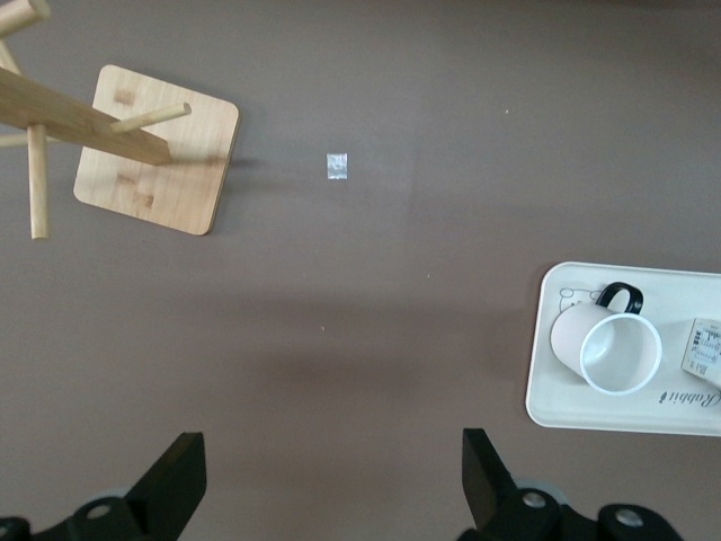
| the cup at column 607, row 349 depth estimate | 57.4 cm |
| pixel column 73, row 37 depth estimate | 49.4 cm |
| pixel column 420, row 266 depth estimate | 54.7 cm |
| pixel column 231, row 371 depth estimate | 55.2 cm |
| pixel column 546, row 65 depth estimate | 52.3 cm |
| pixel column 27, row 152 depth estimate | 50.8 cm |
